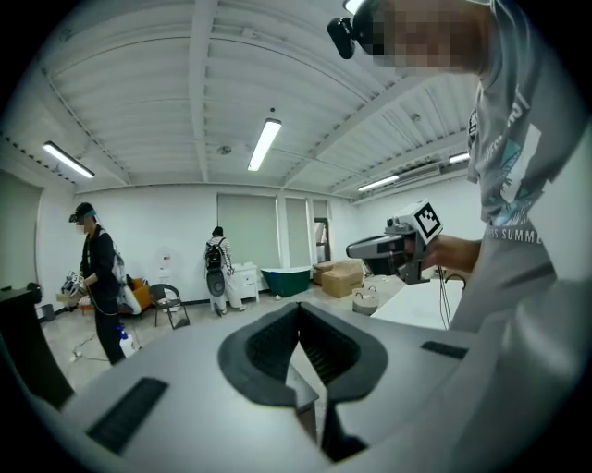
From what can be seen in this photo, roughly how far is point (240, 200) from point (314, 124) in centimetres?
242.6

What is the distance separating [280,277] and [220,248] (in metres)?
1.265

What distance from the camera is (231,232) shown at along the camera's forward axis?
10.258ft

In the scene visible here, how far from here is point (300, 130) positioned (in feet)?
5.855

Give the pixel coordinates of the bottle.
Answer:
(125,344)

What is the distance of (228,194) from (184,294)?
247.4cm

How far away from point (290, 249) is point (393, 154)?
3362mm

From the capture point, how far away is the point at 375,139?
195.7 centimetres

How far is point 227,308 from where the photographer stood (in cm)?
233.2

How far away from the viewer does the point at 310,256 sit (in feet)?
13.391

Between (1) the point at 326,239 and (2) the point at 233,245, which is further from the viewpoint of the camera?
(1) the point at 326,239

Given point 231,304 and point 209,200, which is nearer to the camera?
point 231,304

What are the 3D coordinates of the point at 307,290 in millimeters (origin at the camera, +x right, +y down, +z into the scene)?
(276, 1325, 3196)

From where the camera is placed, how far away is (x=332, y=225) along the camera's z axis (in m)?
4.464

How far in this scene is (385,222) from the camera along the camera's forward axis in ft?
14.237

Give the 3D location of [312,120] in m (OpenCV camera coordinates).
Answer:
(0.220, -1.566, 1.584)

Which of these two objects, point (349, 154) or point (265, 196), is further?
point (265, 196)

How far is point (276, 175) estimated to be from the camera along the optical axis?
3240 millimetres
